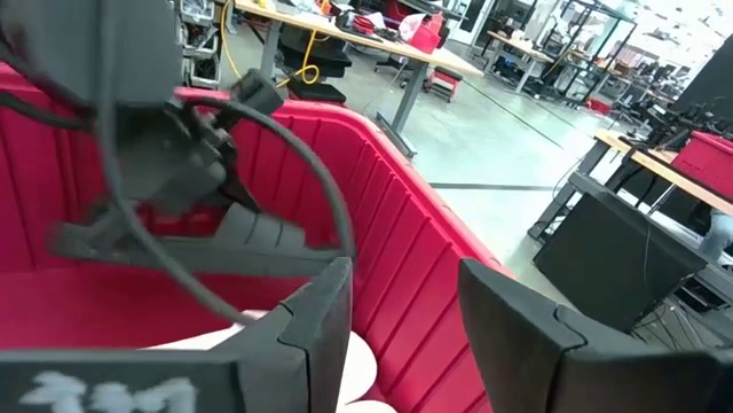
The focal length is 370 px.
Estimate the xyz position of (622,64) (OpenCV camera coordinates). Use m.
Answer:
(3.654, -2.063, 5.275)

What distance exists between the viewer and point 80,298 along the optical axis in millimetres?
350

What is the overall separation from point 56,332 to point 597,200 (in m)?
2.298

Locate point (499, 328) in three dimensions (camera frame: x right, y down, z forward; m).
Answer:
(0.028, 0.026, 0.079)

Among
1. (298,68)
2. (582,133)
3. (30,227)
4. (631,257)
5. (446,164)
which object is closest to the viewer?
(30,227)

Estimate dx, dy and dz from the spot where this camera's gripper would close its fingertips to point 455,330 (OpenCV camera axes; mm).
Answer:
(58, 79, 185)

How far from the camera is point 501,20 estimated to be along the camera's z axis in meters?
5.331

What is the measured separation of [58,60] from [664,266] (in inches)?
91.81

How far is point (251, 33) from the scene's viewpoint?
12.128 ft

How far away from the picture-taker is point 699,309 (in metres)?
2.109

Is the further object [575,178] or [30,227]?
[575,178]

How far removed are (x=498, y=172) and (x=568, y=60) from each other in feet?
11.177

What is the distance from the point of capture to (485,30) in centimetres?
545.5

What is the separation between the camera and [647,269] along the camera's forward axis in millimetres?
1872

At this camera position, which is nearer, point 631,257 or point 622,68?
point 631,257

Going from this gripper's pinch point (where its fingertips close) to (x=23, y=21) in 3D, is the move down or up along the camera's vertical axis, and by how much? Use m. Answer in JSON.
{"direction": "up", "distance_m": 0.094}

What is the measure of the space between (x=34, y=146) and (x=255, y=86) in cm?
18.5

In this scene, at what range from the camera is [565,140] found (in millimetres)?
4758

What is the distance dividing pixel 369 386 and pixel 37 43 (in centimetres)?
35.3

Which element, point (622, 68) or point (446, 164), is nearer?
point (446, 164)

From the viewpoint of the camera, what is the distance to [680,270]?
177.4cm

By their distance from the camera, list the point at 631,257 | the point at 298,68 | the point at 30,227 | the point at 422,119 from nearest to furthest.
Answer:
the point at 30,227 < the point at 631,257 < the point at 298,68 < the point at 422,119

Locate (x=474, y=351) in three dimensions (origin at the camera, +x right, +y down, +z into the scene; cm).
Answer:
(2.7, 3.6, 9.3)

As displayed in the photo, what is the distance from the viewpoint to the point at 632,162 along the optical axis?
2207mm

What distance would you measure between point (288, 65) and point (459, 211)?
1.518 meters

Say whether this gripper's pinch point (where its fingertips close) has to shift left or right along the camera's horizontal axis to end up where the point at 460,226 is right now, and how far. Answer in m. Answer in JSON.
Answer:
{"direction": "right", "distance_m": 0.065}

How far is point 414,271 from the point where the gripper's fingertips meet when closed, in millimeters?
232
